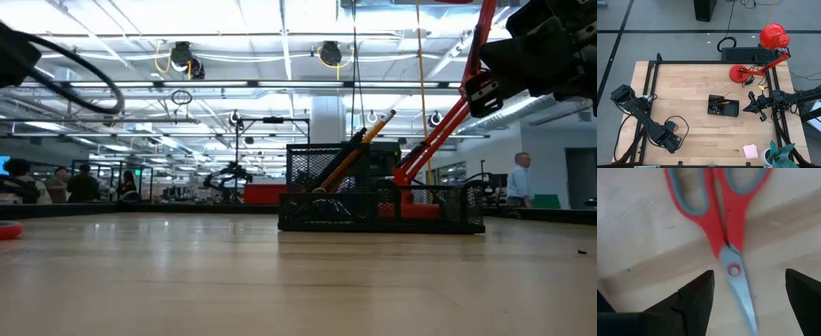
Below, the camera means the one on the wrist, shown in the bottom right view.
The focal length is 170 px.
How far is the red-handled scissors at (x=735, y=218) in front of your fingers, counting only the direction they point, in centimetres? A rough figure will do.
approximately 2 cm

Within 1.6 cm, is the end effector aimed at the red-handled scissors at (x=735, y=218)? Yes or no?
no

